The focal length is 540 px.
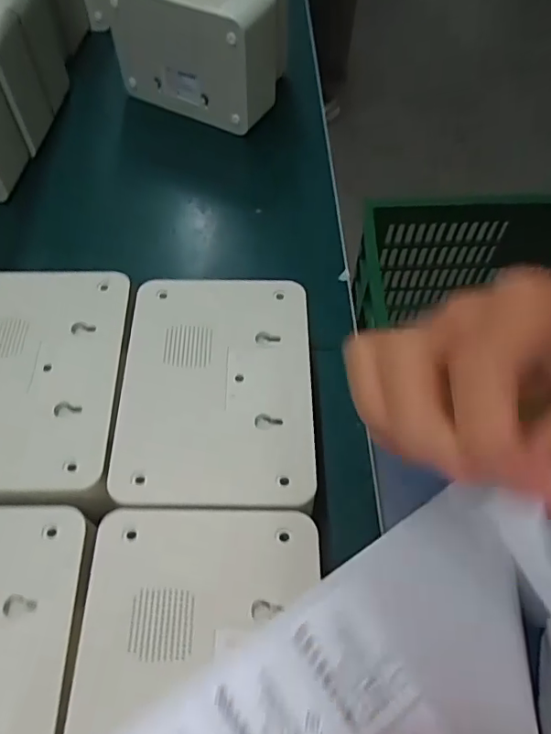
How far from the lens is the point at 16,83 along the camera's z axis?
0.41 metres

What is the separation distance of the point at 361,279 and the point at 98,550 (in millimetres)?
844

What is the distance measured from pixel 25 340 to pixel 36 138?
0.24 metres

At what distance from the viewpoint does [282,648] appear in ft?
0.58

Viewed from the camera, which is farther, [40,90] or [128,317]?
[40,90]

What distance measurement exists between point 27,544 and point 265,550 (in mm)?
110

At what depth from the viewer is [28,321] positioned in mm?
311

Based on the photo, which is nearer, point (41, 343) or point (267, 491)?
point (267, 491)

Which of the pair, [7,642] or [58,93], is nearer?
[7,642]

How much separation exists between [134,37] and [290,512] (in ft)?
1.38

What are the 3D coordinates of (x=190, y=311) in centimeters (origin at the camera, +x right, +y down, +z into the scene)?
(-5.0, -3.3, 31.7)

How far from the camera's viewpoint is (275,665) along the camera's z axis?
0.574 ft

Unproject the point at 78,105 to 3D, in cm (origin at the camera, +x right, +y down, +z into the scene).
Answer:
(-18.9, -25.0, 50.2)

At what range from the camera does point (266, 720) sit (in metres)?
0.17

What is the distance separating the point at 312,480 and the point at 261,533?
0.04 metres

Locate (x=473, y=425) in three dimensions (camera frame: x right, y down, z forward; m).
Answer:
(0.062, 0.018, 0.172)

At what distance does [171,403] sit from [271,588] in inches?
4.16

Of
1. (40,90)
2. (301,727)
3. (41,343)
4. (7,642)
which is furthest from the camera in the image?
(40,90)

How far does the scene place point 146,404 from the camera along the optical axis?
28.7 cm

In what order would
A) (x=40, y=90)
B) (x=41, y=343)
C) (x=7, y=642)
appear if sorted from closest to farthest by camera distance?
(x=7, y=642) → (x=41, y=343) → (x=40, y=90)

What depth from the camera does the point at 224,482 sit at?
10.50 inches

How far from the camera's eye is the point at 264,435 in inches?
11.02

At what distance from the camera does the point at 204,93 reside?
463 millimetres
